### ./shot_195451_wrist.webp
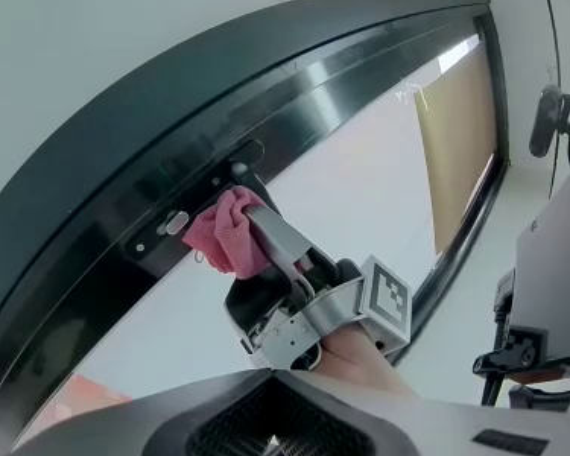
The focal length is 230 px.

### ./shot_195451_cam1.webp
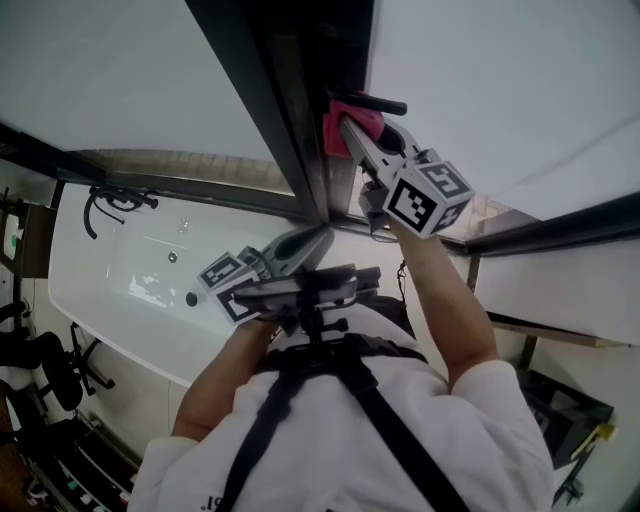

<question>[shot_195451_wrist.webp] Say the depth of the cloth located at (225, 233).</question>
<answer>8.6 in</answer>
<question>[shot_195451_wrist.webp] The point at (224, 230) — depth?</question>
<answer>8.6 in</answer>
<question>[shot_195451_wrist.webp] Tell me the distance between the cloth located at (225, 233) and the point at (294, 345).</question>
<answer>4.8 in</answer>
